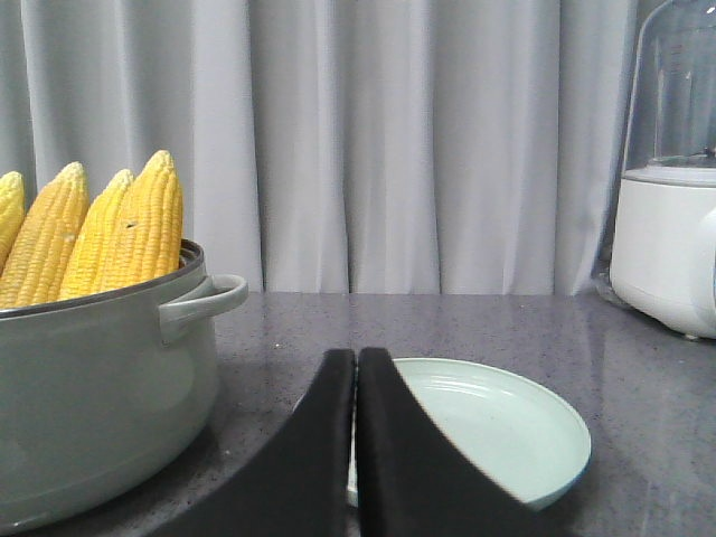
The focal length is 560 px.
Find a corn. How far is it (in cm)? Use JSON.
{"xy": [38, 257], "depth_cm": 41.2}
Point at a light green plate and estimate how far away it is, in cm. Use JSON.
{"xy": [516, 430], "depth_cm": 39.0}
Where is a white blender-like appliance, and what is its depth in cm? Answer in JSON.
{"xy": [665, 228], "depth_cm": 58.3}
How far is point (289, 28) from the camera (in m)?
0.722
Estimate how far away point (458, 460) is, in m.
0.077
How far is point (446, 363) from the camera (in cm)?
46.9
